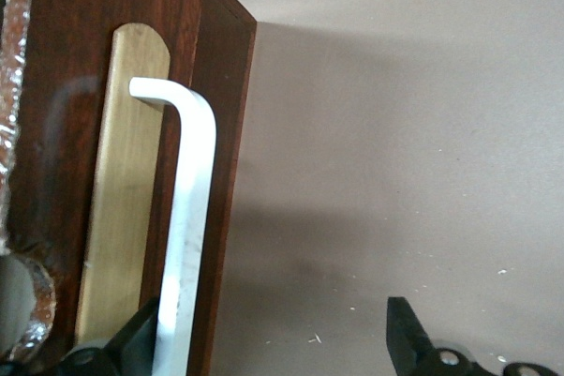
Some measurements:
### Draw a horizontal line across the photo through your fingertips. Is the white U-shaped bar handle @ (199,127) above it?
Yes.

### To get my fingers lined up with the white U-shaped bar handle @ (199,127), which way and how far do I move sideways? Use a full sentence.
Measured left/right from the fingertips, the white U-shaped bar handle @ (199,127) sits 0.026 m left.

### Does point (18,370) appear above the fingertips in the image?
No.

